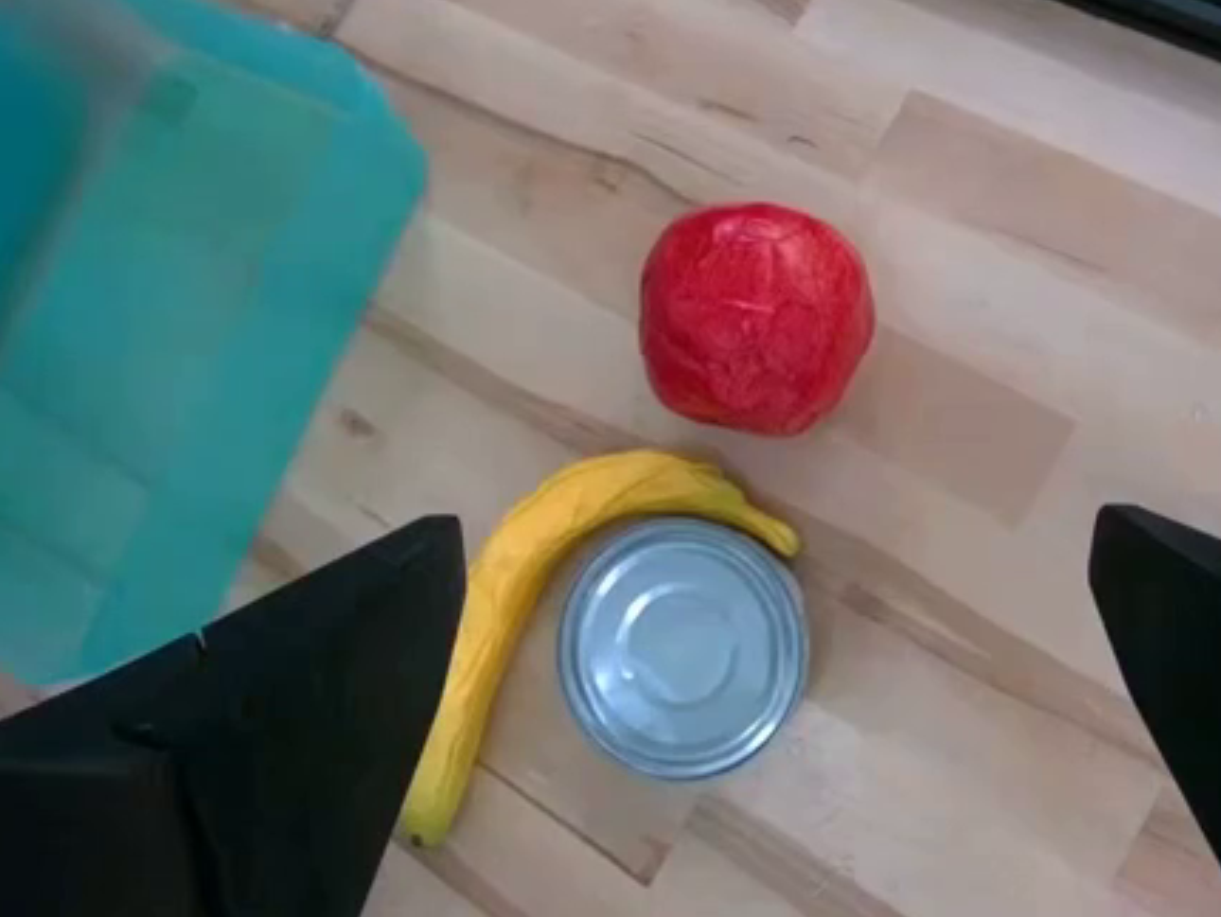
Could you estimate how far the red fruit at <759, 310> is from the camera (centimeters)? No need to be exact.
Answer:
~28 centimeters.
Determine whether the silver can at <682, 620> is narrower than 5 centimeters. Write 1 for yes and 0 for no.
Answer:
0
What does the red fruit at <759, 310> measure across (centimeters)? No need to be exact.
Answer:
~7 centimeters.
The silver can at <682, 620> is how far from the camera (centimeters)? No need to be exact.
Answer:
~31 centimeters.
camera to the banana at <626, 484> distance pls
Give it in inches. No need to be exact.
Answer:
~13 inches.
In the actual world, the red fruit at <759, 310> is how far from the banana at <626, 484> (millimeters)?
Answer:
~85 millimeters.
